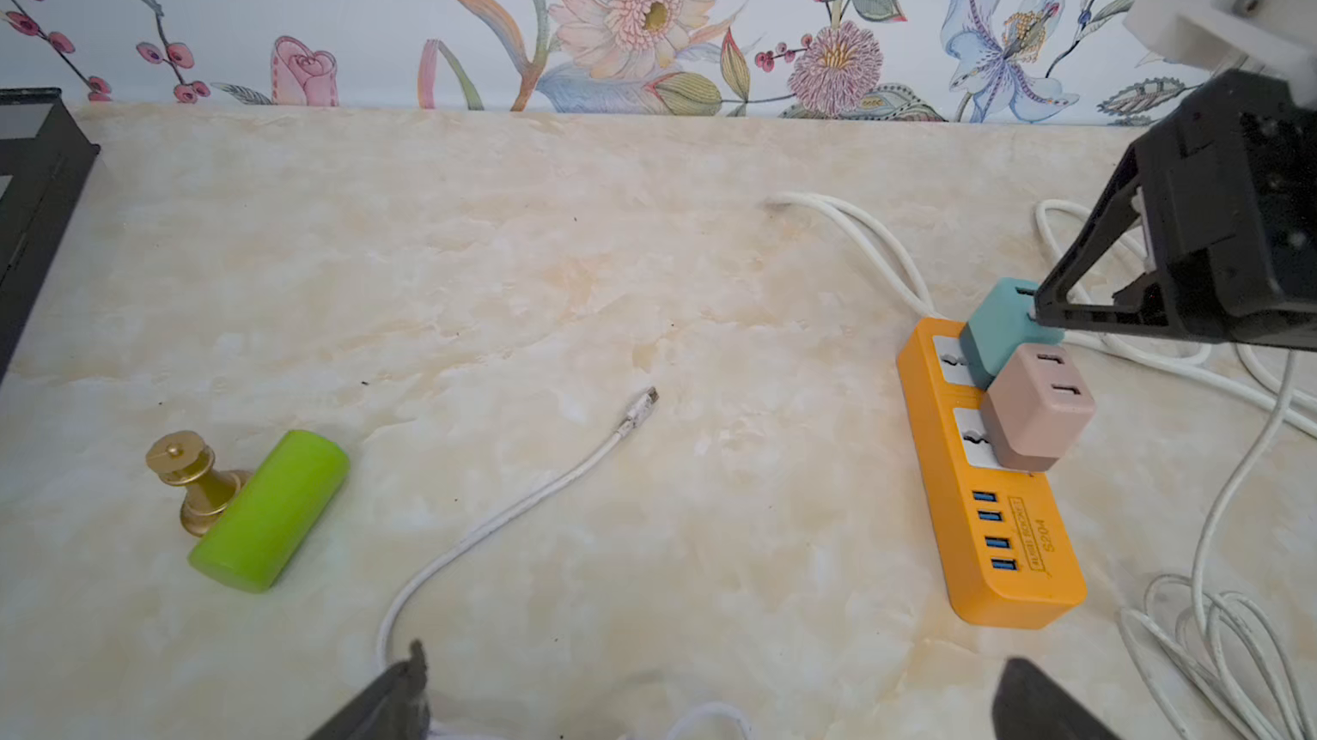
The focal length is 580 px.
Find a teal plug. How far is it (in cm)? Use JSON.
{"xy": [999, 328], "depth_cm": 29.7}
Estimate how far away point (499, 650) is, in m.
0.235
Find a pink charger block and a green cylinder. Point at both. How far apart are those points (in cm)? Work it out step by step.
Pink charger block: pixel (1039, 403), depth ≈ 25.5 cm
Green cylinder: pixel (243, 554), depth ≈ 21.8 cm
Gap across the image ≈ 32.5 cm
Depth gap = 25.5 − 21.8 = 3.7 cm
Straight-line distance = √(gap across the image² + depth gap²) = √(32.5² + 3.7²) = 32.7 cm
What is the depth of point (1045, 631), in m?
0.272
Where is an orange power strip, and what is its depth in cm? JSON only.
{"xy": [999, 528], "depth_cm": 26.4}
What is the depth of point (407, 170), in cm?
41.2
